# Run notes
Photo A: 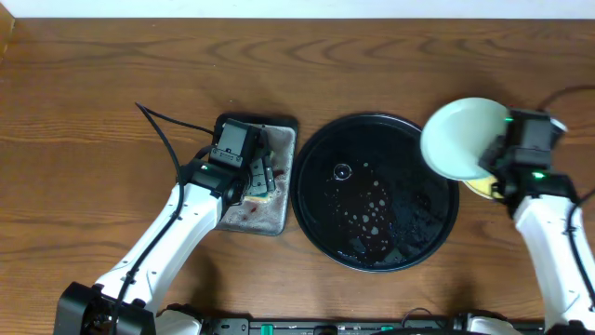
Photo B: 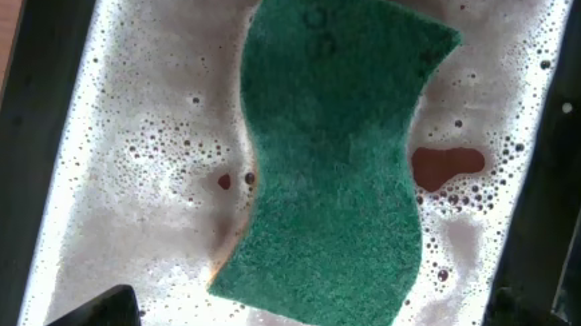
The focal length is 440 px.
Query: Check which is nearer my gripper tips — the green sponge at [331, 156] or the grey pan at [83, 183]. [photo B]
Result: green sponge
